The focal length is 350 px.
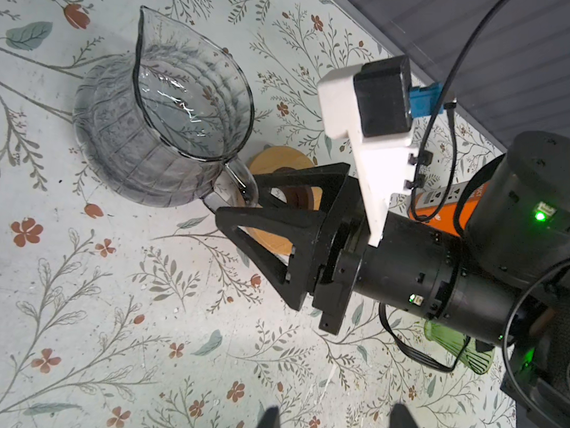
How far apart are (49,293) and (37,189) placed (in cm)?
6.6

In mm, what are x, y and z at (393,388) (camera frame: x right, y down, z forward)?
(146, 216, 452)

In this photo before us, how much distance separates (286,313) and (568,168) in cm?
27.6

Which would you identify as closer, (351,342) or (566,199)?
(566,199)

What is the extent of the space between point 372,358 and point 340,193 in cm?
28.7

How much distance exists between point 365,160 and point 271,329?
0.736ft

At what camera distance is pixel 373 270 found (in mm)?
215

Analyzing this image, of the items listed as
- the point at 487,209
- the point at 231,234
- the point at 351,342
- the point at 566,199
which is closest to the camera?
the point at 566,199

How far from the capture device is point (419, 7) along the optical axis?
0.495 m

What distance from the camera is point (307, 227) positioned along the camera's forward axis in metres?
0.207

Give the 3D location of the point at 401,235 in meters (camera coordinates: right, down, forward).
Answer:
(0.074, 0.013, 0.215)

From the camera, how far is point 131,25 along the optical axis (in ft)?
1.019

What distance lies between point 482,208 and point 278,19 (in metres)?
0.317

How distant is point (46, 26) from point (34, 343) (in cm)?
20.1

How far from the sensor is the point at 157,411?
289 mm

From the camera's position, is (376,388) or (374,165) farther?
(376,388)

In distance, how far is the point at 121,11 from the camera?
1.010ft

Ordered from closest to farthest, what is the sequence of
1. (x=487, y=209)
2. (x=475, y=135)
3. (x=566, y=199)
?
(x=566, y=199)
(x=487, y=209)
(x=475, y=135)

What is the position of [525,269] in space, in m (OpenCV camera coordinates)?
(0.127, 0.027, 0.170)

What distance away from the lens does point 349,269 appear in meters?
0.194

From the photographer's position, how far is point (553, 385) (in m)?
0.168

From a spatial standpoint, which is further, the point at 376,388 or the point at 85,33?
the point at 376,388

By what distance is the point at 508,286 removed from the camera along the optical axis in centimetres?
19.5
